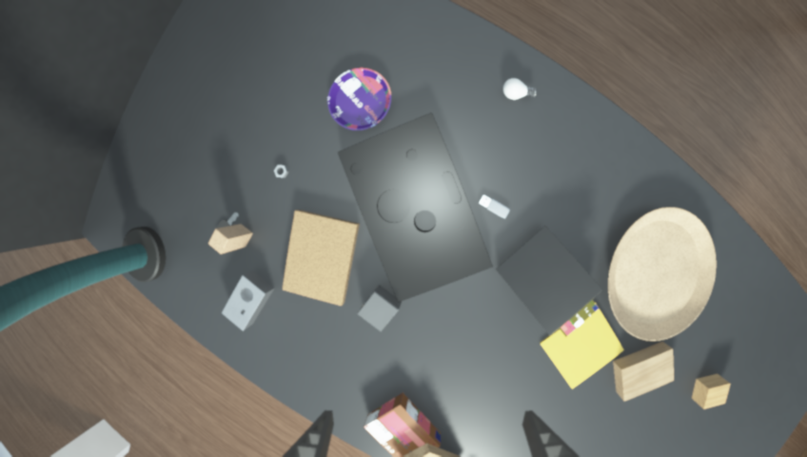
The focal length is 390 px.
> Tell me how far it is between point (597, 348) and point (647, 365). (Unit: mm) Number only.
83
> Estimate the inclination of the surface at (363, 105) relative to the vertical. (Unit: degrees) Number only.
90
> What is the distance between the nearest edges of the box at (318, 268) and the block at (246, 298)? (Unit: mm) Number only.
19
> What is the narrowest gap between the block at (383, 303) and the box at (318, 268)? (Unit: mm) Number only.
25
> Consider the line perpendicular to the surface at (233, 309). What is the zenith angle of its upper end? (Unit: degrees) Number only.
0
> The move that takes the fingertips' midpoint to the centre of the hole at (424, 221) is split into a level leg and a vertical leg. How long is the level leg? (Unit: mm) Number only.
54
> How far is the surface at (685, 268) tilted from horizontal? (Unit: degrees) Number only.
0
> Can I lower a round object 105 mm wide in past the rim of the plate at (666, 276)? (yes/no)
yes
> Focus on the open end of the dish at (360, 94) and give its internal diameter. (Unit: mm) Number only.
80
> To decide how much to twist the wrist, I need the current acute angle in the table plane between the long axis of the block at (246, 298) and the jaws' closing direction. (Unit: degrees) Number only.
56
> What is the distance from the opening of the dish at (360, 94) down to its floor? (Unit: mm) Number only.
11
